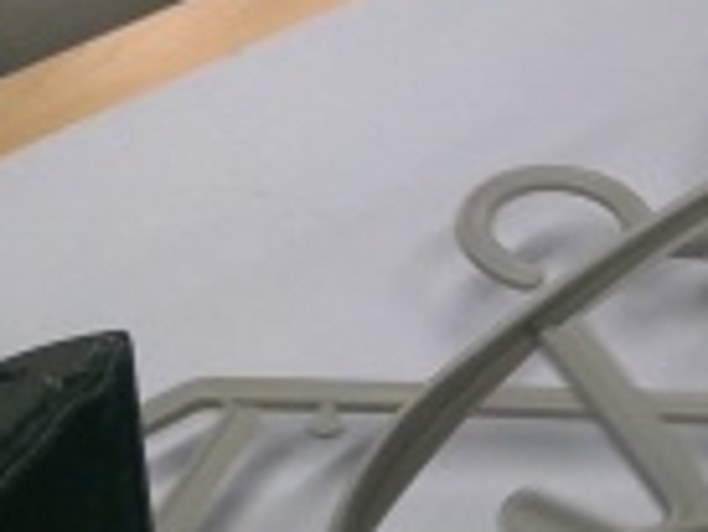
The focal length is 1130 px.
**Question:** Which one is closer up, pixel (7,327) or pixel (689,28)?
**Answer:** pixel (7,327)

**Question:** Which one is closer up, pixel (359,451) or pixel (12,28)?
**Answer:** pixel (359,451)

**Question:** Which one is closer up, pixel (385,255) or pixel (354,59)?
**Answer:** pixel (385,255)

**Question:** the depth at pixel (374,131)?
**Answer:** 46.2 cm

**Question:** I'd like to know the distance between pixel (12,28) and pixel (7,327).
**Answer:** 157.0 cm

